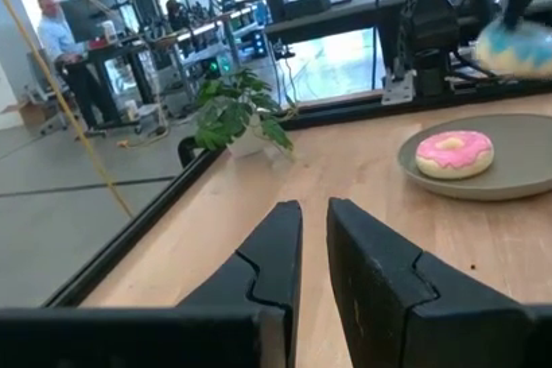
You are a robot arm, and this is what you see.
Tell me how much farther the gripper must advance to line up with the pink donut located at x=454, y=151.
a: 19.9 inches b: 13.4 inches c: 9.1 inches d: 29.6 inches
b
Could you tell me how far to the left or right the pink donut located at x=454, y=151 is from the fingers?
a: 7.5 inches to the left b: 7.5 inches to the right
b
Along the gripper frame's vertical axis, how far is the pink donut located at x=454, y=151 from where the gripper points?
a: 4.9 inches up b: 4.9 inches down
b
